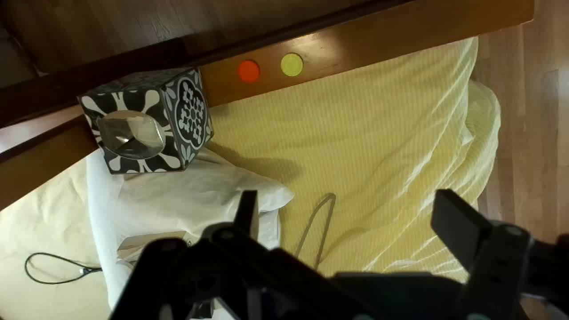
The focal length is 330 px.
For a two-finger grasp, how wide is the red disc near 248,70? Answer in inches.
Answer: 1.4 inches.
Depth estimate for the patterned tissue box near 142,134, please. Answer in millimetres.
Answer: 467 millimetres.
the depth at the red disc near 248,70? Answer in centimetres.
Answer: 52.0 centimetres.
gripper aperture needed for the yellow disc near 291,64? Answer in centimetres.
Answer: 3.6 centimetres.
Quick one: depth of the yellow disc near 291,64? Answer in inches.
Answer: 19.9 inches.
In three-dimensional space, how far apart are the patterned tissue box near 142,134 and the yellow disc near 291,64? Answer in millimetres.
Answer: 244 millimetres.
